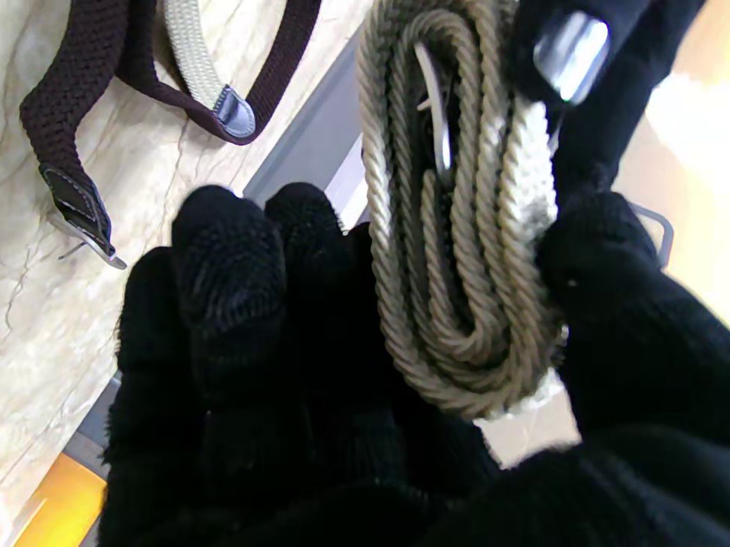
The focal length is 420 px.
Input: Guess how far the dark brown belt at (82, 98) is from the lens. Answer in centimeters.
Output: 18.3
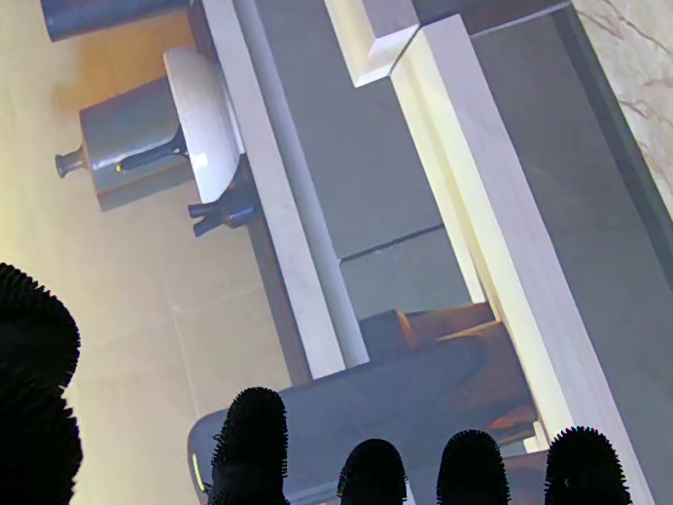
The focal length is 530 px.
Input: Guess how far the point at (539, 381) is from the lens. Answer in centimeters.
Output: 36.7
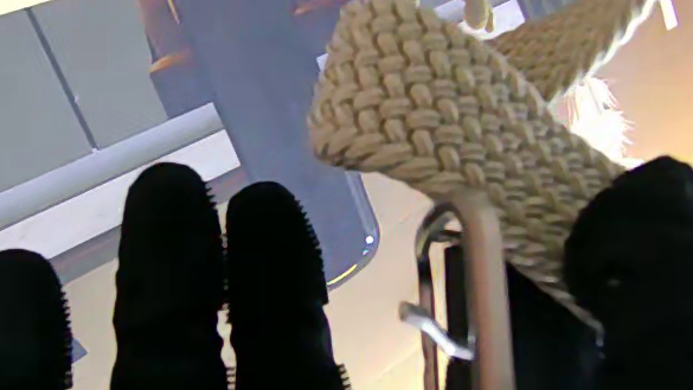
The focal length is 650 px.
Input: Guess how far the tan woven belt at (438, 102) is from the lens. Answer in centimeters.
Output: 9.7
